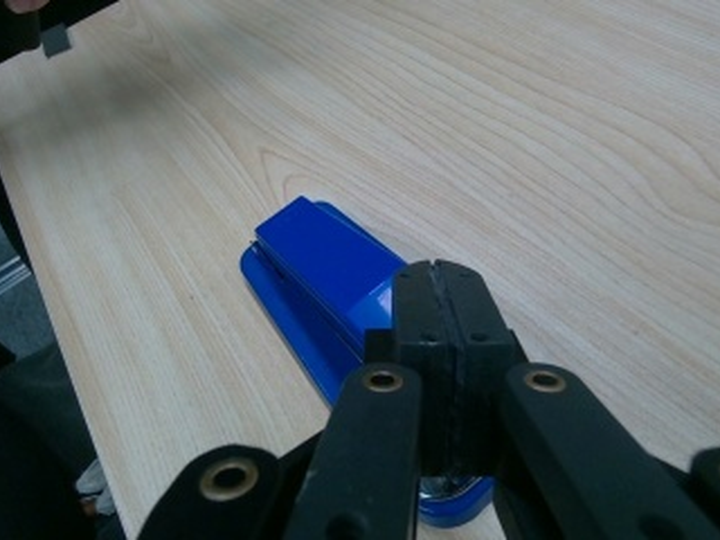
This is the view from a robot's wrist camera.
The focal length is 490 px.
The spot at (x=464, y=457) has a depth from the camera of 8 cm.
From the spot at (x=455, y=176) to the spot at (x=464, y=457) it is 16 cm.
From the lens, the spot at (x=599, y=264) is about 18 cm away.
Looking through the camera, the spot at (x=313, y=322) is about 18 cm away.
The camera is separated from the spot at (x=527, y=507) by 6 cm.
